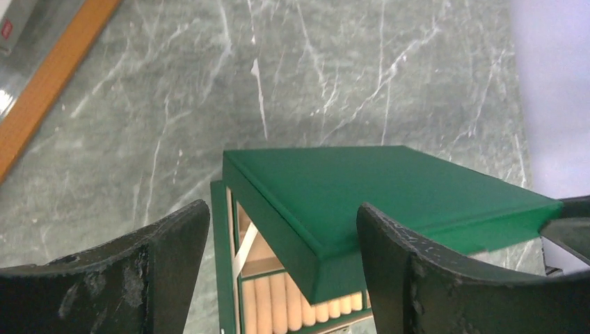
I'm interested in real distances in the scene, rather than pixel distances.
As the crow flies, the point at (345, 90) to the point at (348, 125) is 5.1 cm.
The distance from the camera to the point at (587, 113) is 59.2 cm.
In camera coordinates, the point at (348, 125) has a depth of 42.6 cm.
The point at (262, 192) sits 19.1 cm from the camera.
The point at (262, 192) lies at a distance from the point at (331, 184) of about 4.8 cm.
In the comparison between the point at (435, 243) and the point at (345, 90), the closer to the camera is the point at (435, 243).
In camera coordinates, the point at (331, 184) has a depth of 20.5 cm.
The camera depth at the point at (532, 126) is 67.5 cm.
